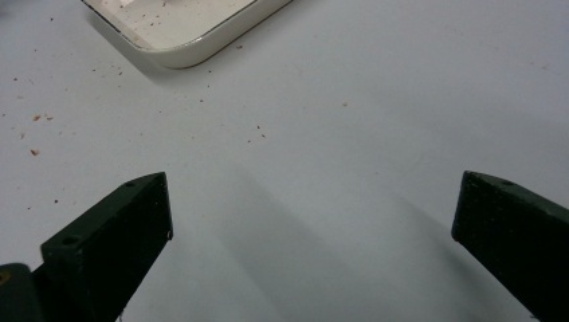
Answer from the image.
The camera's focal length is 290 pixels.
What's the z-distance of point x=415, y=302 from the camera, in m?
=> Roughly 0.096 meters.
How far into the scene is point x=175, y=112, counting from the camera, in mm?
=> Roughly 159 millimeters.
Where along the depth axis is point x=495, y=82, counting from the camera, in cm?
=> Roughly 13.9 centimeters.
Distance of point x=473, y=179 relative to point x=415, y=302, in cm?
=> Roughly 4.7 centimeters.
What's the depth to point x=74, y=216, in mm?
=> Roughly 132 millimeters.
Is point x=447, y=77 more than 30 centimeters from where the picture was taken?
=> Nope.
